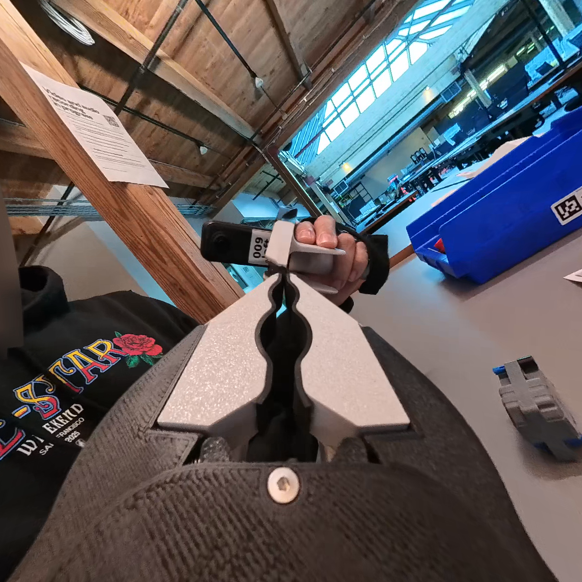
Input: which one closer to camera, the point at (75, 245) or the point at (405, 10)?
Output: The point at (75, 245).
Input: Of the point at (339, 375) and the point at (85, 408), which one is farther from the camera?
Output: The point at (85, 408).
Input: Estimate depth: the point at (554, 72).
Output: Approximately 3.30 m.
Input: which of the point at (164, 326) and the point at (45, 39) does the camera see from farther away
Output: The point at (45, 39).
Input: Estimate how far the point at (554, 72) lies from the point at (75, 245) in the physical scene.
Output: Approximately 6.08 m.
